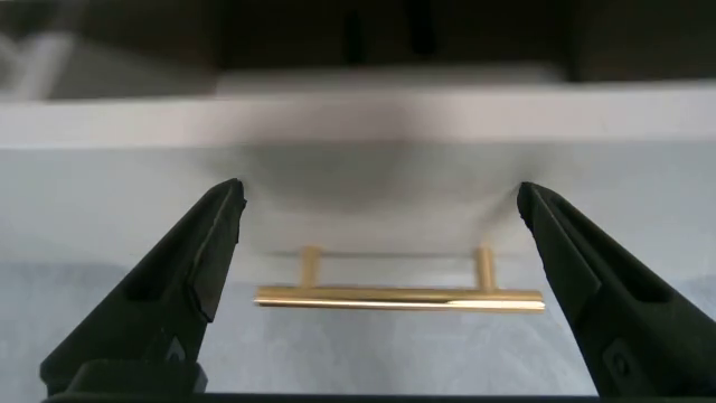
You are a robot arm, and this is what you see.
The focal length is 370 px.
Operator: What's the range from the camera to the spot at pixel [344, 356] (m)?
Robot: I'd say 0.608 meters.
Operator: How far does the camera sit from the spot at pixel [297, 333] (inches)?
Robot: I'd say 24.8 inches.
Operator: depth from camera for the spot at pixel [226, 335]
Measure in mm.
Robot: That's 640 millimeters.
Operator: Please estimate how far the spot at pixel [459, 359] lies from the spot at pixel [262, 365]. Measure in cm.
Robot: Roughly 33.1 centimeters in a straight line.
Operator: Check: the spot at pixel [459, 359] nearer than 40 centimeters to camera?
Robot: No
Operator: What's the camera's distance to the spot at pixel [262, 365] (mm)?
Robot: Around 614 millimeters.
